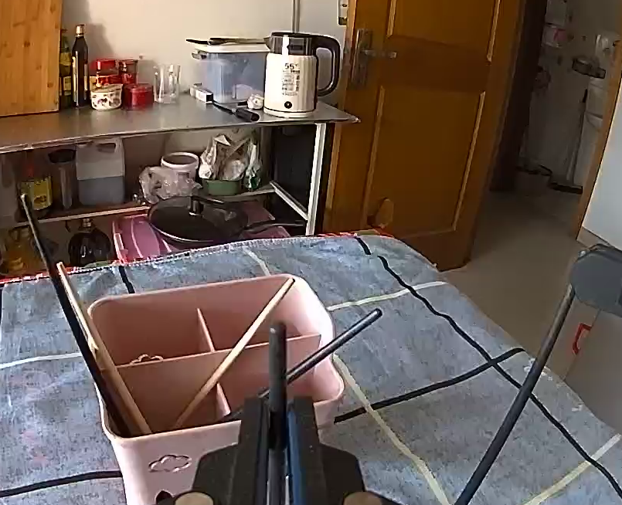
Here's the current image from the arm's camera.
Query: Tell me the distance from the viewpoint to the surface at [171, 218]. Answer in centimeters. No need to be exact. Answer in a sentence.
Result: In this image, the depth of the surface at [171, 218] is roughly 136 cm.
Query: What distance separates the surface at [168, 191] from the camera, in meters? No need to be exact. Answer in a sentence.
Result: The depth of the surface at [168, 191] is 1.48 m.
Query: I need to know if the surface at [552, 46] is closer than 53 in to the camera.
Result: No.
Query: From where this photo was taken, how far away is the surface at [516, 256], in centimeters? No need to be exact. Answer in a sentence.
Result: The distance between the lens and the surface at [516, 256] is 239 cm.
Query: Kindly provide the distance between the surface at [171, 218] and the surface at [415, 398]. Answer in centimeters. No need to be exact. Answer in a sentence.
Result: Taking depth into account, the surface at [171, 218] and the surface at [415, 398] are 109 cm apart.
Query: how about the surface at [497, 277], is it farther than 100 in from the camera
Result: No.
